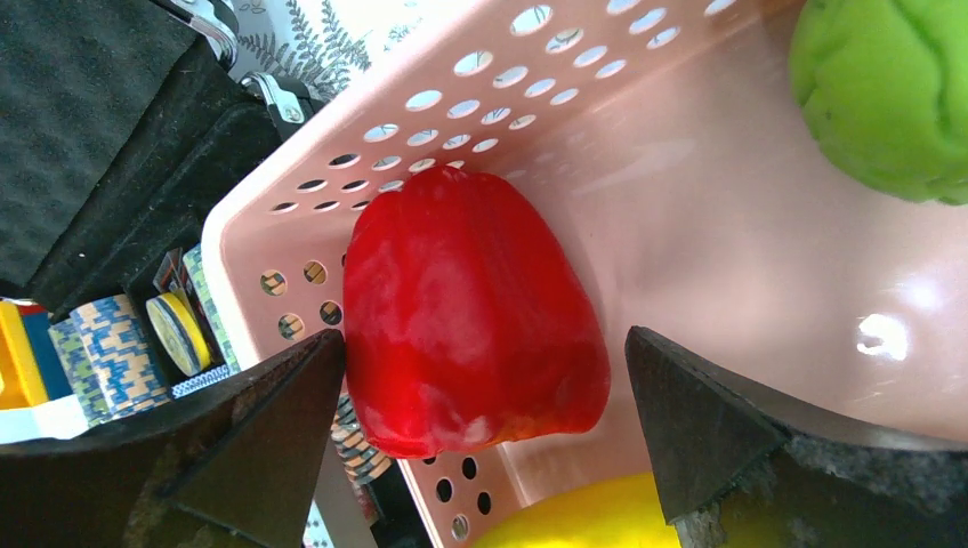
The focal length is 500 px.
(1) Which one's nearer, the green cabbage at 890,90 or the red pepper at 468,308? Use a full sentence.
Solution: Looking at the green cabbage at 890,90 and the red pepper at 468,308, what sits nearer the lens is the green cabbage.
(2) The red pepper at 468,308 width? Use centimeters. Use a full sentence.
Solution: From the image, the width of the red pepper at 468,308 is estimated at 7.2 centimeters.
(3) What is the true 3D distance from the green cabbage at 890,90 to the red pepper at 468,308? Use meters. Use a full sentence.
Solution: Taking depth into account, the green cabbage at 890,90 and the red pepper at 468,308 are 0.095 meters apart.
